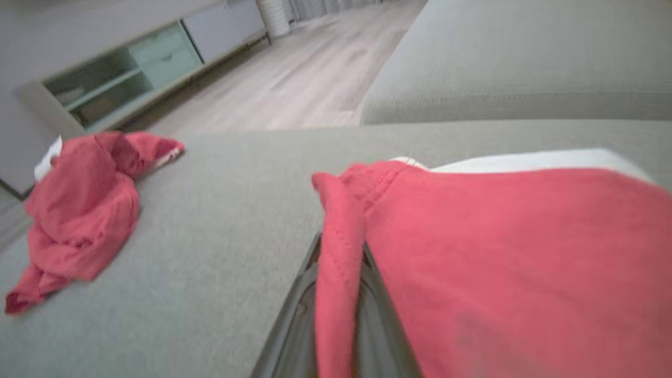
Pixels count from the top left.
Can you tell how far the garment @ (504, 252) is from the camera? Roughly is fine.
Roughly 5 in from the viewpoint.
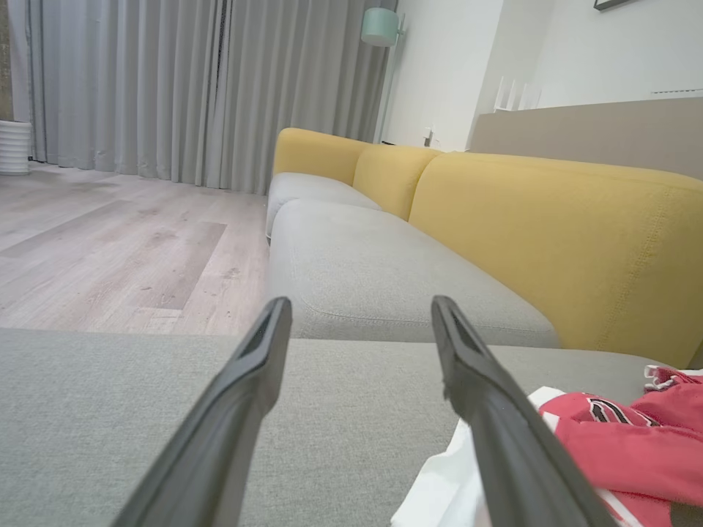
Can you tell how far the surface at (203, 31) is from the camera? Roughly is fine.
Roughly 119 in from the viewpoint.
